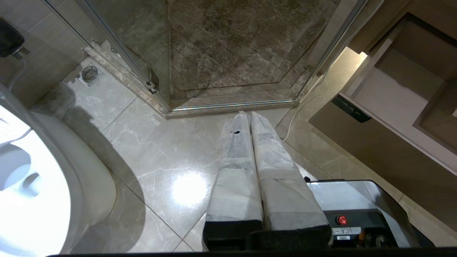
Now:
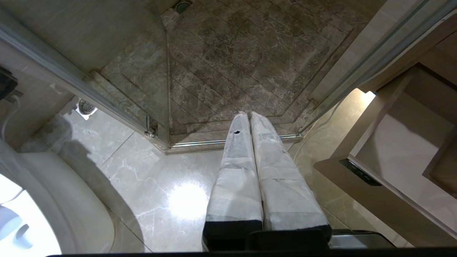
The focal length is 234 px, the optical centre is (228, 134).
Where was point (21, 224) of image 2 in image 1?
[30, 172]
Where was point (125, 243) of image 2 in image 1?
[126, 202]
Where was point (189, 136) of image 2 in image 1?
[189, 100]
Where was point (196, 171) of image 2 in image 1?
[195, 135]
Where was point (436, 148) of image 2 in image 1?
[426, 101]
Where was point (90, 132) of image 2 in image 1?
[93, 99]
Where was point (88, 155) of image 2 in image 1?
[91, 120]
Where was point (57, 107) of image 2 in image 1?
[61, 75]
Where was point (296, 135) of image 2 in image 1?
[292, 100]
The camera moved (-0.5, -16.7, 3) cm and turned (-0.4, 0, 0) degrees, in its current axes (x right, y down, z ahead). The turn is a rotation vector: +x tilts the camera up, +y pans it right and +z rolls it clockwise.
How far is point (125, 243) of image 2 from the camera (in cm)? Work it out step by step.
Match in image 1: (126, 202)
Lens distortion: small
Without the rotation = (126, 202) rotated by (0.4, 0, 0) degrees = (126, 200)
Disparity in y = 200 - 243 = -43 px
Pixels from centre = 200 - 134 = 66 px
Depth = (focal length * move down - pixels from centre * move ahead) / disparity = (234 * (-16.7) - 66 * 3) / (-43) = (-3907.8 - 198) / (-43) = -4105.8 / (-43) = 95.5 cm
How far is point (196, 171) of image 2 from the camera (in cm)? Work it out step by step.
Match in image 1: (195, 135)
Lens distortion: small
Without the rotation = (195, 135) rotated by (0.4, 0, 0) degrees = (195, 133)
Disparity in y = 133 - 171 = -38 px
Pixels from centre = 133 - 134 = -1 px
Depth = (focal length * move down - pixels from centre * move ahead) / disparity = (234 * (-16.7) - (-1) * 3) / (-38) = (-3907.8 - (-3)) / (-38) = -3904.8 / (-38) = 102.8 cm
